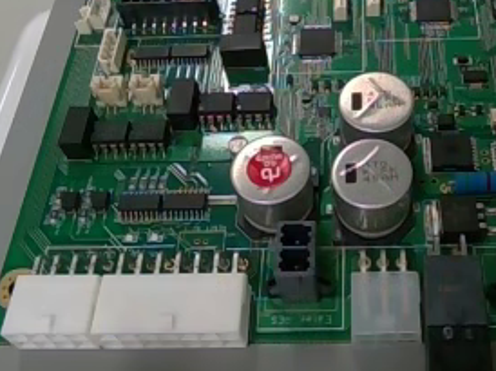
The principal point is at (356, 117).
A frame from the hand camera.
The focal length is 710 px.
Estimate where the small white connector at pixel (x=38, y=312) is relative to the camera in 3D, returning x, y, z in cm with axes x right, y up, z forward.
-6.5, -4.1, 14.5

